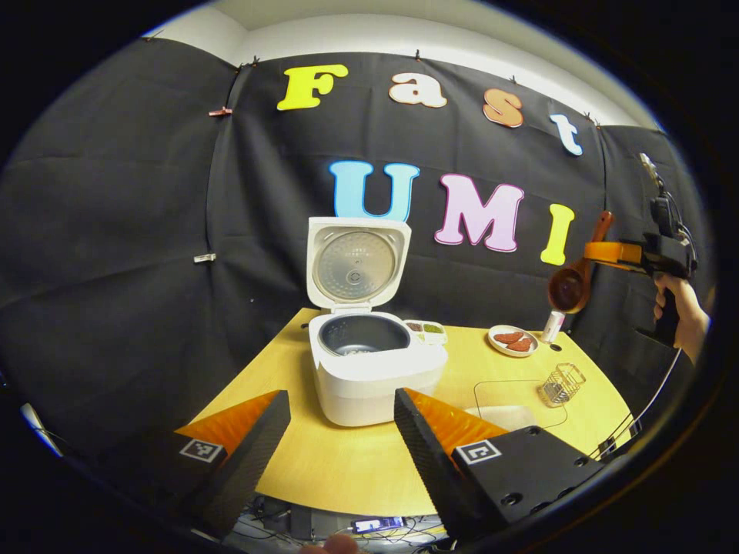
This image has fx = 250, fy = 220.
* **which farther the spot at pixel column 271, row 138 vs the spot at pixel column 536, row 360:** The spot at pixel column 271, row 138.
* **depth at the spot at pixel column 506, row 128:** 70.7 cm.
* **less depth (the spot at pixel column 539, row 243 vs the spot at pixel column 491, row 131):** The spot at pixel column 491, row 131.
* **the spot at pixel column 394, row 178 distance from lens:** 83.6 cm.
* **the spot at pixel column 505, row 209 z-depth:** 82.0 cm.
